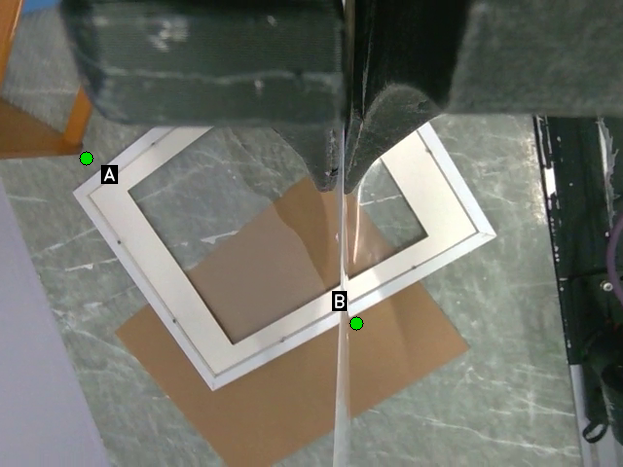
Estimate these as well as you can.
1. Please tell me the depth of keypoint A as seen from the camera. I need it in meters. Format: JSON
{"result_m": 0.576}
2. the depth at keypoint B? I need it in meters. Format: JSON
{"result_m": 0.561}
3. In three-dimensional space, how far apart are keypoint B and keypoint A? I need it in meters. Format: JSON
{"result_m": 0.429}
